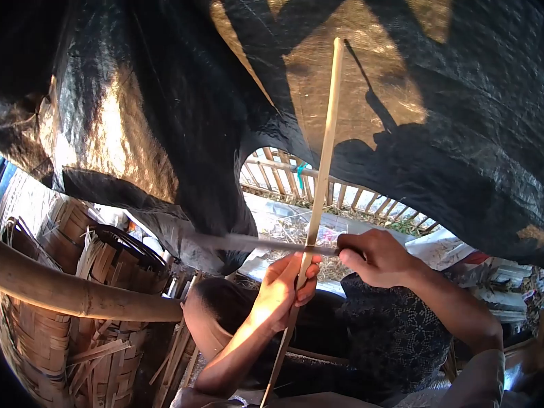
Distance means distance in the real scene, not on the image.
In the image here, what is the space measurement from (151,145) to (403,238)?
4.234ft

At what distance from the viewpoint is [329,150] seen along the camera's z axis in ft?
0.90

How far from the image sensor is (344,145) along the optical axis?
0.62 m

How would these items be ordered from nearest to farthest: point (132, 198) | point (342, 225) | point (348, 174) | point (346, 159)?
point (132, 198) → point (346, 159) → point (348, 174) → point (342, 225)

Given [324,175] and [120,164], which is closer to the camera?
[324,175]

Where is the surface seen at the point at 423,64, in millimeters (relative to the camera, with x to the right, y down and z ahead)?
(299, -276, 261)

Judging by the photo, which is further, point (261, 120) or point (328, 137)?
point (261, 120)

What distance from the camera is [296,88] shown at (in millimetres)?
463

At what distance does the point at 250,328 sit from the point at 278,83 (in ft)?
1.70

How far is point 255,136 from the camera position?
91.6 cm

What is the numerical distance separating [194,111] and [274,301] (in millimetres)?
482

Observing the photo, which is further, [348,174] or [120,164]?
[348,174]

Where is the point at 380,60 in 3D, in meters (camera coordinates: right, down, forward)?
(0.224, -0.296, 0.314)

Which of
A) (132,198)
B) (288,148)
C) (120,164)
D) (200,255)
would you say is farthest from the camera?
(200,255)

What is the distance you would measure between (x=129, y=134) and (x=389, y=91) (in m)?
0.58

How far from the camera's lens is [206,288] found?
30.1 centimetres

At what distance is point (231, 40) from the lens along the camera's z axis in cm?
35.4

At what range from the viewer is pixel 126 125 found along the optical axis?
0.32m

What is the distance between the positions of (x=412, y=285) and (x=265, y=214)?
47.14 inches

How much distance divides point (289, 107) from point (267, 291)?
488mm

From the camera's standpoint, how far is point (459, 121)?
1.051 ft

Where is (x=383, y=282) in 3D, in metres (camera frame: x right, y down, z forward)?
(0.142, 0.103, 0.229)

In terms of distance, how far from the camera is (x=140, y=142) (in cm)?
35.2
